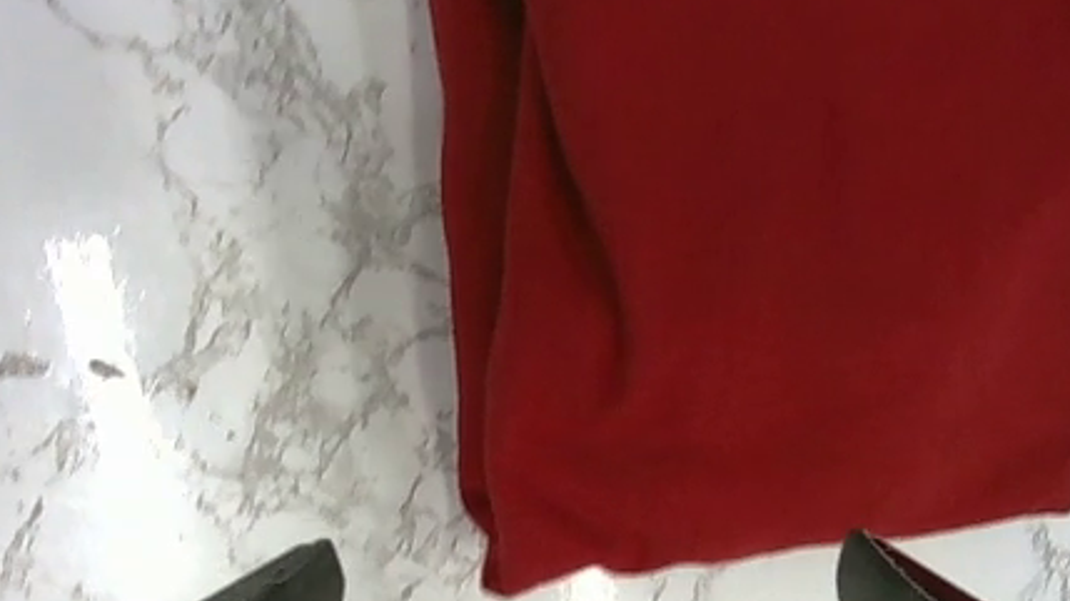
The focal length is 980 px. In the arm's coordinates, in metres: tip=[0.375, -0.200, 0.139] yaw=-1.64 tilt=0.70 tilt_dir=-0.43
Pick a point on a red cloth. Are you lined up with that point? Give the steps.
Red cloth: at (816, 138)
Going straight down, the gripper lands at: (478, 436)
Gap right in the picture: about 0.082 m
Gap up in the picture: about 0.070 m
Picture right, in the arm's axes = (cos(yaw), sin(yaw)) = (cos(-1.64), sin(-1.64)) = (-0.069, -0.998)
Picture up, in the arm's axes = (-sin(yaw), cos(yaw)) = (0.998, -0.069)
Move = gap right * picture right + gap up * picture up = 0.082 * (-0.069, -0.998) + 0.070 * (0.998, -0.069) = (0.064, -0.087) m
Target = tip + move = (0.375, -0.200) + (0.064, -0.087) = (0.439, -0.287) m
Distance to move = sqrt(0.064^2 + (-0.087)^2) = 0.108 m
Lined up (within 0.02 m)? 0.108 >= 0.02, so no
